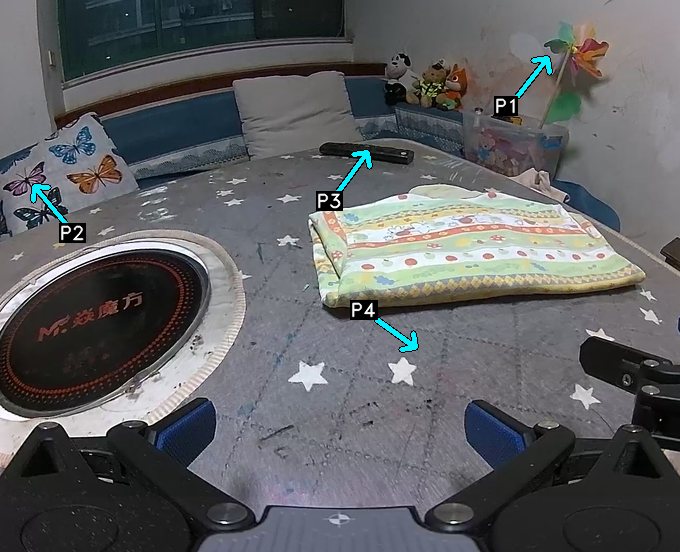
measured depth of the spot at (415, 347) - 10 inches
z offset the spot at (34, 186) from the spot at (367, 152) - 22 inches
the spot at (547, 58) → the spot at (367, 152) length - 53 inches
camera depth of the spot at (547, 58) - 52 inches
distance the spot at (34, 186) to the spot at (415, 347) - 66 inches
